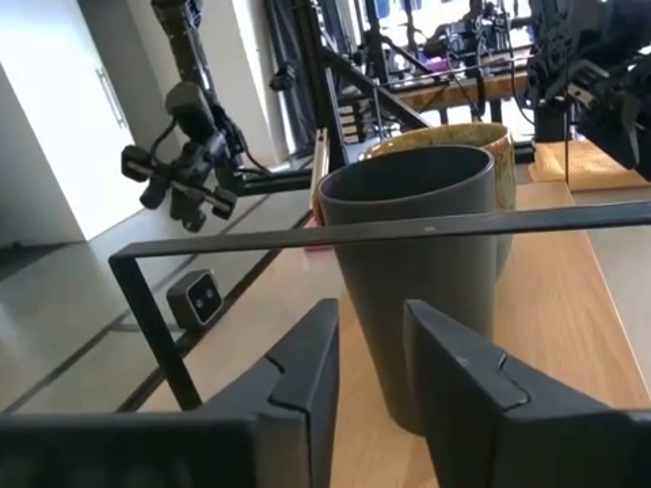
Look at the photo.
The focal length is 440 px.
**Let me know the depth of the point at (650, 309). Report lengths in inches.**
12.9

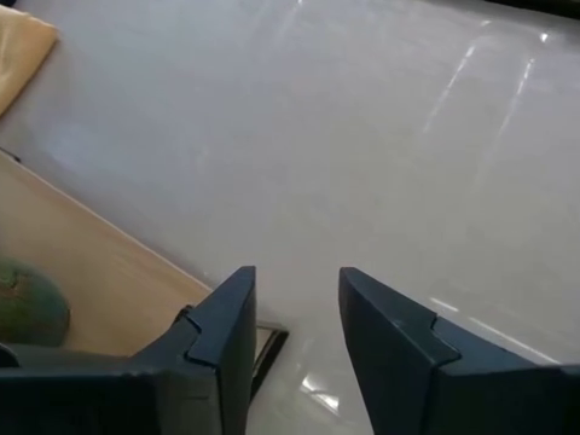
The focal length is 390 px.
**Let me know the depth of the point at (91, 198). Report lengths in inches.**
16.8

